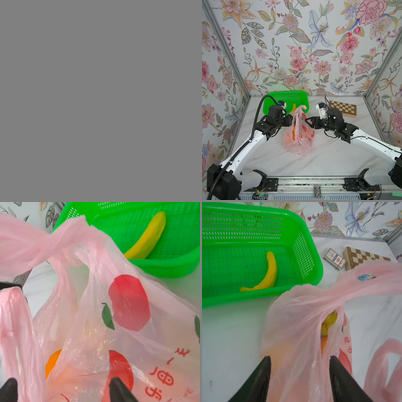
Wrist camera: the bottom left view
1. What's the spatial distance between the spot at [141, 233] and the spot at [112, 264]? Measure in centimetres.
approx 29.2 centimetres
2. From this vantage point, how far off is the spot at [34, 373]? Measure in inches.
It's about 5.5 inches away.
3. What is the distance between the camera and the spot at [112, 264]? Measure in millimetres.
166 millimetres or so.
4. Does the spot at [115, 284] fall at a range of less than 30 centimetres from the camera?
Yes.
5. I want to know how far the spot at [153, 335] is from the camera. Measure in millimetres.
It's roughly 197 millimetres from the lens.
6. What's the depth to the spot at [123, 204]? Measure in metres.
Its depth is about 0.473 metres.
